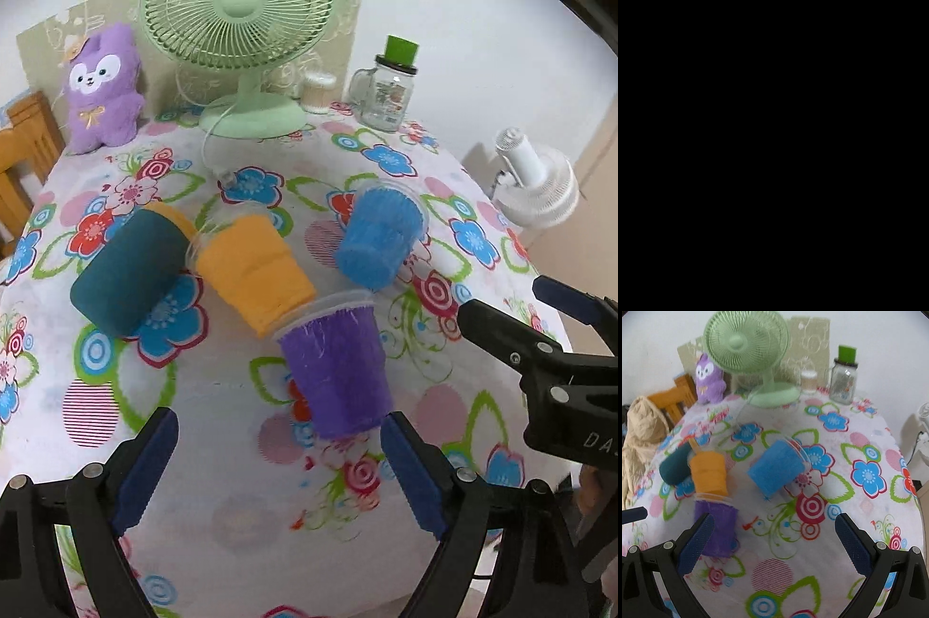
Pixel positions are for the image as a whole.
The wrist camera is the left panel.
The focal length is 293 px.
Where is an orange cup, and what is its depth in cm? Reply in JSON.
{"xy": [255, 273], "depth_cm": 18.8}
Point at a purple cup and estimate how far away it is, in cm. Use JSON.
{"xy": [334, 367], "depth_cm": 16.2}
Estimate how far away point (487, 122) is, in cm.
48.7
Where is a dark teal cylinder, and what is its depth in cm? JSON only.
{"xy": [131, 272], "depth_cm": 19.5}
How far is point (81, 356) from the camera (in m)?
0.212
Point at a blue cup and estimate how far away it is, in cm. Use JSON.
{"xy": [382, 243], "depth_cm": 21.1}
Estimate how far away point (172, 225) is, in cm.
20.7
